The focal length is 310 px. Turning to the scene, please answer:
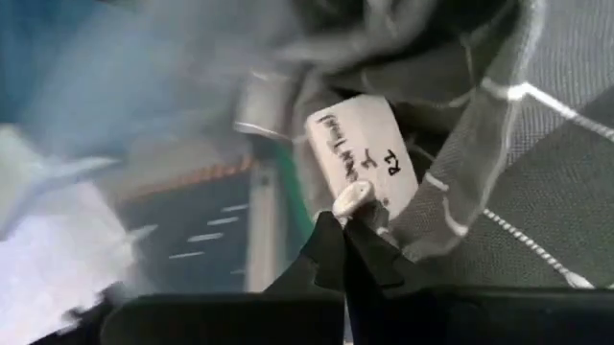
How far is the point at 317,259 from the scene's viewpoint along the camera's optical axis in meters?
0.071

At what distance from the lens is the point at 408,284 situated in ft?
0.199

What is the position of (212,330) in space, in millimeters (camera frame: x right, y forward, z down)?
(-12, 36, 18)

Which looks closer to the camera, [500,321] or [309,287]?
[500,321]

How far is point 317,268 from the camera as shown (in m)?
0.067

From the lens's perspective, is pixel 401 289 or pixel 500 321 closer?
pixel 500 321

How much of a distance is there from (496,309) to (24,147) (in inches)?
25.85

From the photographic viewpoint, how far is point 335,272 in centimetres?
6.6

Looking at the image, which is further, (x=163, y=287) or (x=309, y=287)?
(x=163, y=287)

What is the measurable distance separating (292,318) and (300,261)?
36 mm

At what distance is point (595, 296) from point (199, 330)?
46 mm

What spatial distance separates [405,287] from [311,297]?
0.031m

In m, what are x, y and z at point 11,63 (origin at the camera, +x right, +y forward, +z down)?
(-0.477, 0.489, -0.176)

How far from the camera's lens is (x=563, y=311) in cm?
3.5

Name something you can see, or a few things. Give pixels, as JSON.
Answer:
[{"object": "grid towel", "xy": [499, 144]}]

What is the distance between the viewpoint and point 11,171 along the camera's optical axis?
507 millimetres

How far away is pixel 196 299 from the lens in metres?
0.035

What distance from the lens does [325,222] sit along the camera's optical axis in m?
0.096
